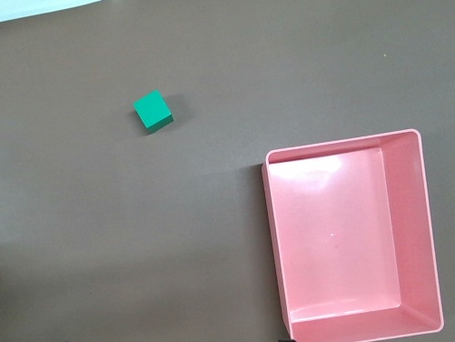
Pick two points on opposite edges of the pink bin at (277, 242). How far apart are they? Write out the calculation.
Physical span ~ 32.6 cm
Opposite edges: (339, 141), (368, 341)
Apparent span = sqrt((368 - 339)**2 + (341 - 141)**2) = 202 px
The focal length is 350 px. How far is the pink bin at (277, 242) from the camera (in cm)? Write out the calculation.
Depth = focal length * physical span / apparent span = 350 * 32.6 / 202 = 56.5 cm
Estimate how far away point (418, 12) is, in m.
0.615
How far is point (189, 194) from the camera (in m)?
0.642
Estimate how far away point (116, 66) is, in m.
0.631
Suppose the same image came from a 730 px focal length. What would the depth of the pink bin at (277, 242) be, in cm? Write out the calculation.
Depth = focal length * physical span / apparent span = 730 * 32.6 / 202 = 117.8 cm
